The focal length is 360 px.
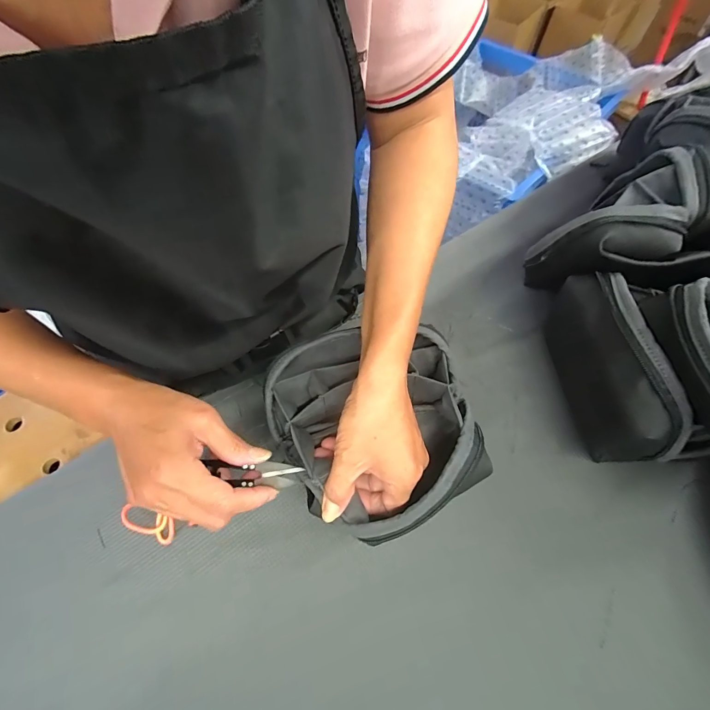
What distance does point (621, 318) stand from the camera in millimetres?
288

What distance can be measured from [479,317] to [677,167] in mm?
216

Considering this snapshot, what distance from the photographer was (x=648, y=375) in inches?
10.53

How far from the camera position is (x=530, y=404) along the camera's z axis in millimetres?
375

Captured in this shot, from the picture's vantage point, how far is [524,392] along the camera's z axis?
14.94 inches

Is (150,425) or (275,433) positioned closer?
(150,425)

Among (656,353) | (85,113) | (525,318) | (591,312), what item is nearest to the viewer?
(85,113)

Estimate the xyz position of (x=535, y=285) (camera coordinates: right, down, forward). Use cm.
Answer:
(21.7, -8.4, 43.4)

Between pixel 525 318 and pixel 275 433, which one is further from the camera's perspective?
pixel 525 318

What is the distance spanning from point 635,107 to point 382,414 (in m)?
2.249

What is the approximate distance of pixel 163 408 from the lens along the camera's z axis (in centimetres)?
24.2

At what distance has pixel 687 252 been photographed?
0.992 feet

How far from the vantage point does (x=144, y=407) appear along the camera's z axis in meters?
0.241

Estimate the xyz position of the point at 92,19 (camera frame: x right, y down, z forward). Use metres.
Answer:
(-0.097, -0.124, 0.133)

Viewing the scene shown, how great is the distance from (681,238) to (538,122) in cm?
119.1

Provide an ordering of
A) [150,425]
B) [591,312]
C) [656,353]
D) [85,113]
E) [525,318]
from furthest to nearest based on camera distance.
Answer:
[525,318] → [591,312] → [656,353] → [150,425] → [85,113]

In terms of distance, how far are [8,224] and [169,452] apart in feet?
0.457

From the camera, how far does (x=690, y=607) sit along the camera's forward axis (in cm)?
29.2

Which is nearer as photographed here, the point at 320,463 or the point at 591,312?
the point at 320,463

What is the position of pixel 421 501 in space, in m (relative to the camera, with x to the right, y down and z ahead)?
(0.045, 0.099, 0.243)

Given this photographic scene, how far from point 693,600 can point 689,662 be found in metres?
0.044

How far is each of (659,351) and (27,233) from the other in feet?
1.248

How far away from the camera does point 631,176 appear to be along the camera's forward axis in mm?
371
